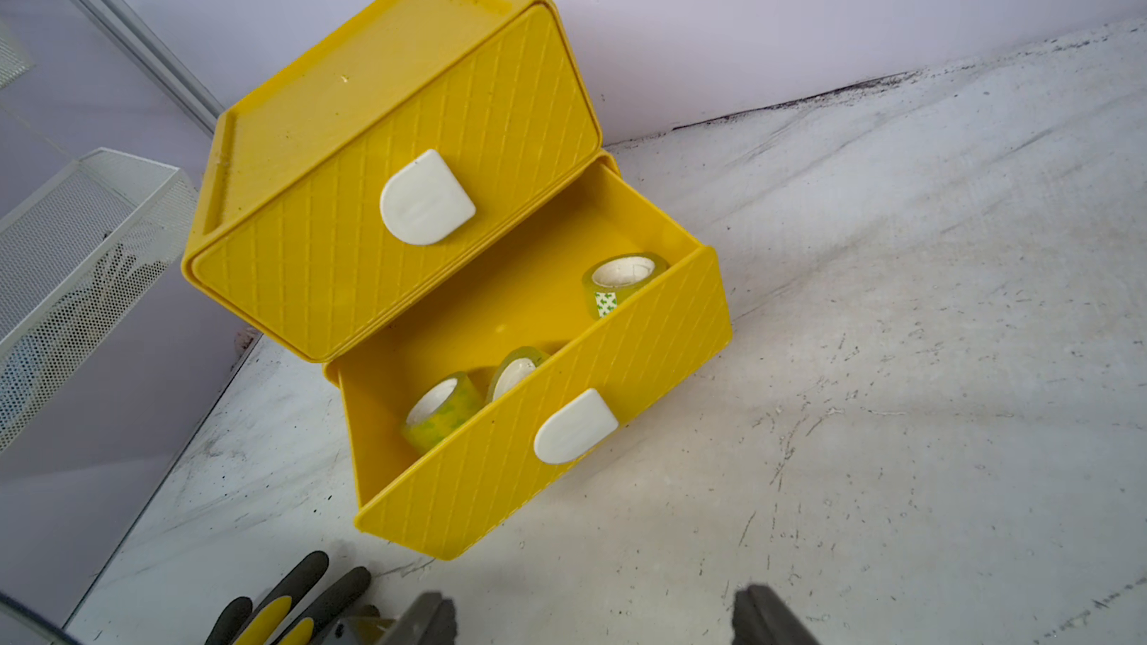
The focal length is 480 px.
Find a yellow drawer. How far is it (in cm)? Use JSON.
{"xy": [448, 72], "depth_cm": 20.2}
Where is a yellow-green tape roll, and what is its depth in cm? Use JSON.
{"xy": [453, 400], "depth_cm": 25.5}
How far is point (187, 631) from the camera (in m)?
0.39
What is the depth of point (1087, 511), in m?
0.22
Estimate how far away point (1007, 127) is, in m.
0.35
